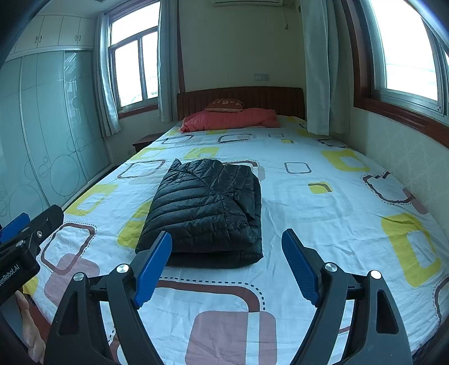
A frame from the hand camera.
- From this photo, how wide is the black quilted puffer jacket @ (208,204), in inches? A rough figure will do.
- 9 inches
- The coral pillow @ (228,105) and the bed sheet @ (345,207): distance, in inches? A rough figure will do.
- 54 inches
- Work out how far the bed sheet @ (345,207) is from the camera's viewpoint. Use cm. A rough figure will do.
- 42 centimeters
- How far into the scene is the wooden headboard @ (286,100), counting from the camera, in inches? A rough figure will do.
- 66 inches
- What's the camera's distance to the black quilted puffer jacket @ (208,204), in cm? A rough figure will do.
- 32 centimeters
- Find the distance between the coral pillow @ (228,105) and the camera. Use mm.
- 1461 millimeters
